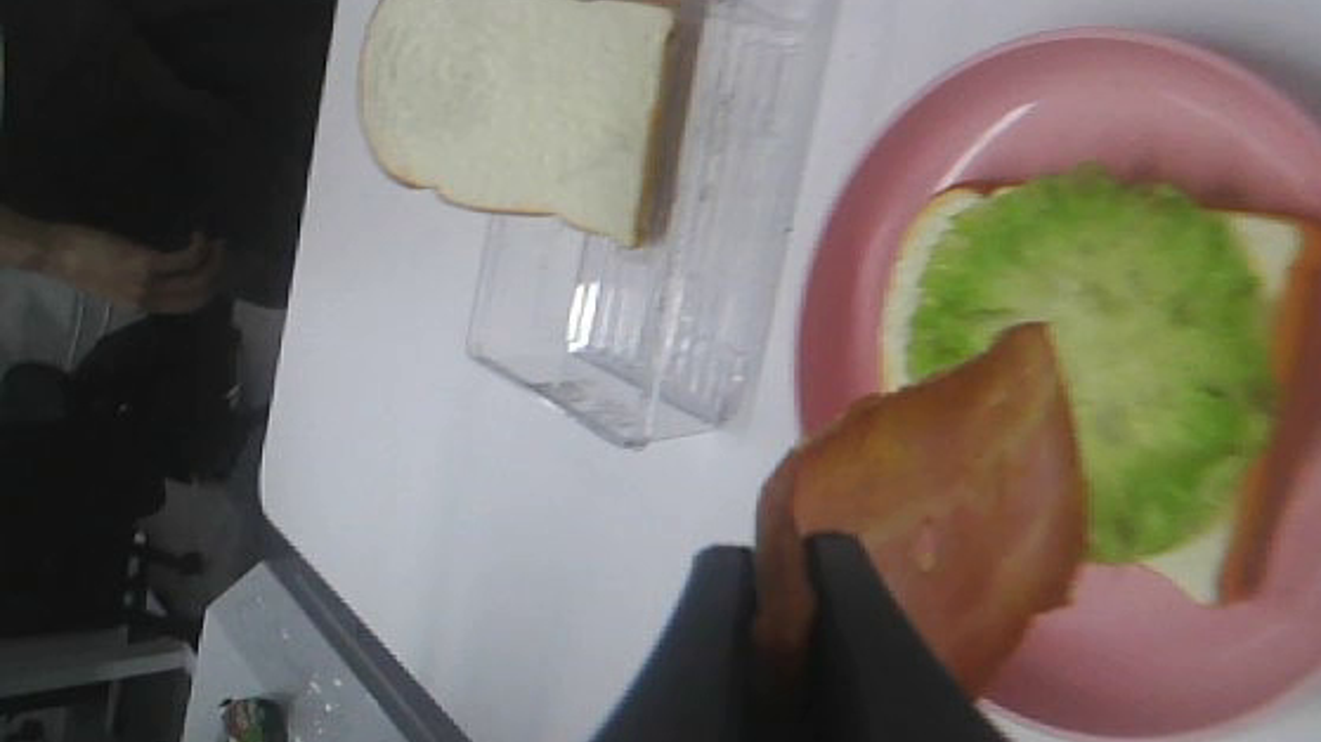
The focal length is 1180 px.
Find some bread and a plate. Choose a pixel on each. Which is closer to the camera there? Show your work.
Bread: pixel (511, 98), depth: about 50.7 cm
Plate: pixel (1126, 665), depth: about 35.3 cm
Depths: 35.3 < 50.7
Answer: plate
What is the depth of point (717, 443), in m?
0.497
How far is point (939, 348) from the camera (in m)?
0.381
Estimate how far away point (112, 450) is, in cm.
214.8
